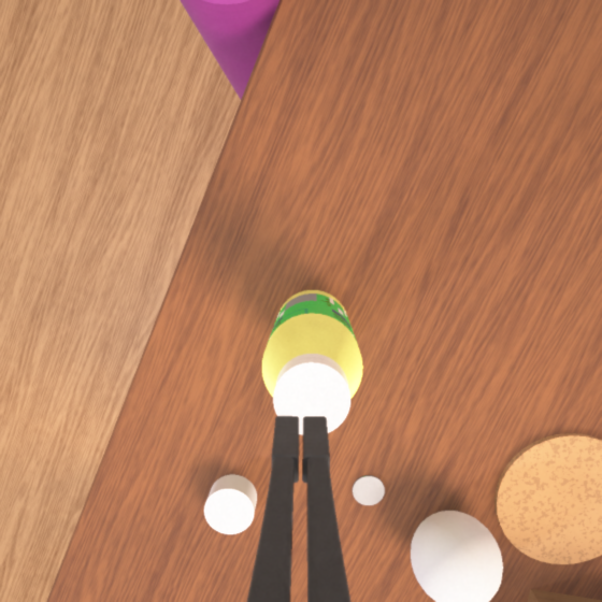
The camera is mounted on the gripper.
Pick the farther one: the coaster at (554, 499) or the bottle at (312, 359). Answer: coaster
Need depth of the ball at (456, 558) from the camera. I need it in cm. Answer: 28.2
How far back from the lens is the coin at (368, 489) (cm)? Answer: 32.8
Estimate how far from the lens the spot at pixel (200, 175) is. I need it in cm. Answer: 98.2
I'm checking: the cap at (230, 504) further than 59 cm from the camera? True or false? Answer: false
